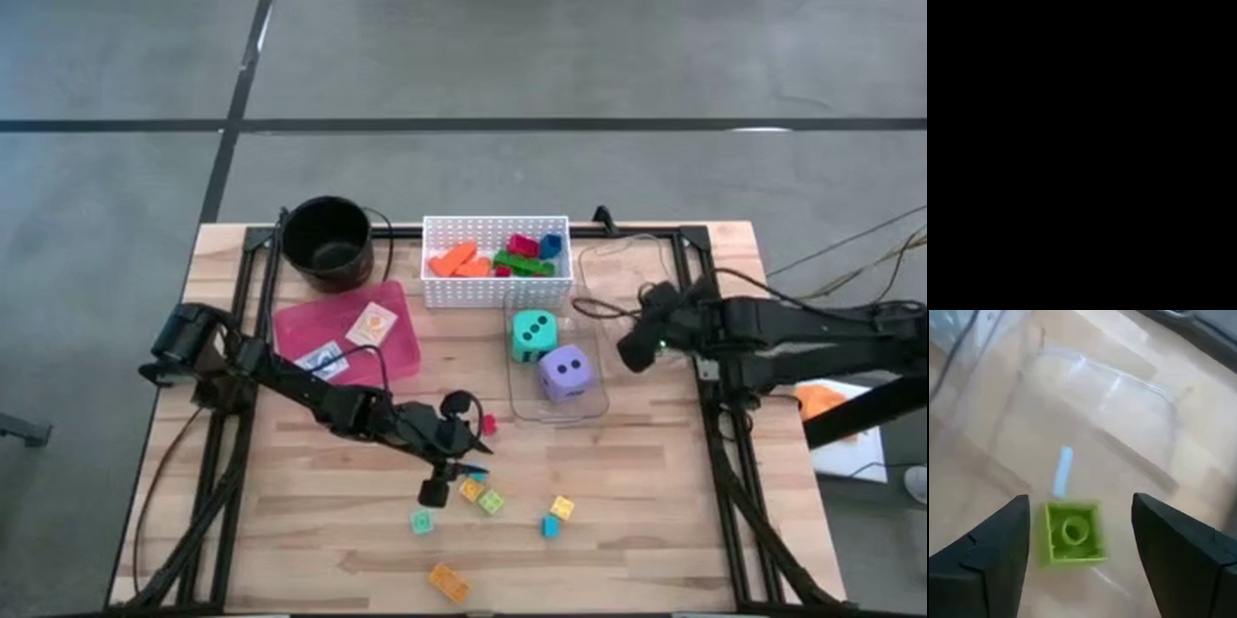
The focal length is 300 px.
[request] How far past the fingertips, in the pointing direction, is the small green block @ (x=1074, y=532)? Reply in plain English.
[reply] The fingertips would draw even with the small green block @ (x=1074, y=532) after a forward move of 7.9 centimetres.
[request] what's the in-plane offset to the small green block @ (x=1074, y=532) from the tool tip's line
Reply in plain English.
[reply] Getting the TCP in line with the small green block @ (x=1074, y=532) takes 0.0 centimetres left and 6.2 centimetres down.
